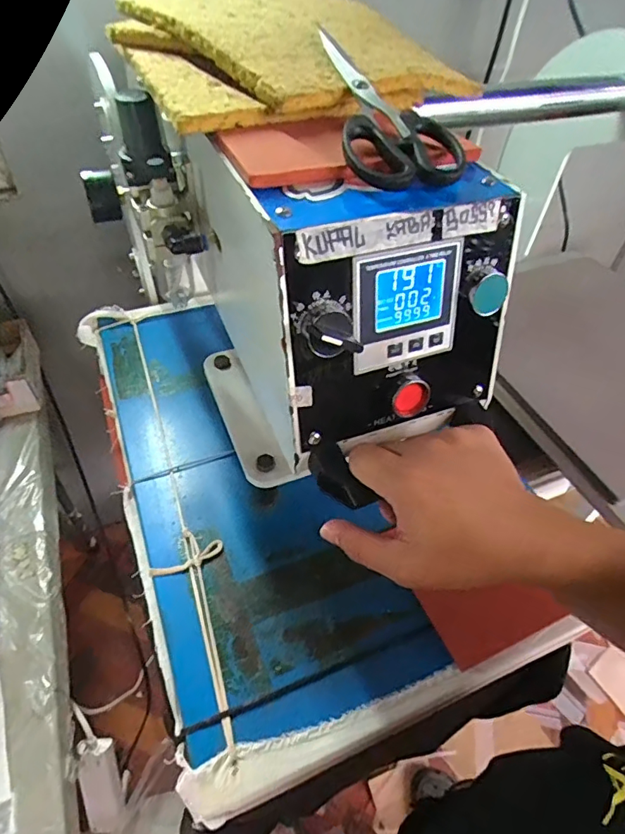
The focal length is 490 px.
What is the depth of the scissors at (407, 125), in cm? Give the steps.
Opposite edges: (320, 40), (465, 157)
Real size parallel to the image plane ≈ 11.7 cm
Size in the image = √((465 − 320)² + (157 − 40)²) = 186 px
Depth = focal length × real size / size in the image = 490 × 11.7 / 186 = 30.8 cm
